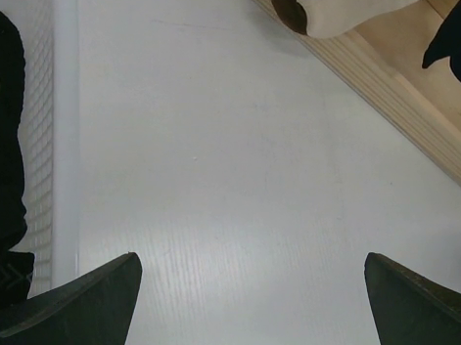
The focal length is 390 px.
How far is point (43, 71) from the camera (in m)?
0.25
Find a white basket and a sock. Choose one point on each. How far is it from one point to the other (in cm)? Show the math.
White basket: pixel (39, 4), depth ≈ 26.3 cm
Sock: pixel (319, 7), depth ≈ 35.7 cm
Difference across the image ≈ 21.5 cm
Depth difference = 35.7 − 26.3 = 9.4 cm
Total distance = √(difference across the image² + depth difference²) = √(21.5² + 9.4²) = 23.5 cm
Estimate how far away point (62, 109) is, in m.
0.22
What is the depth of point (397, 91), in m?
0.45
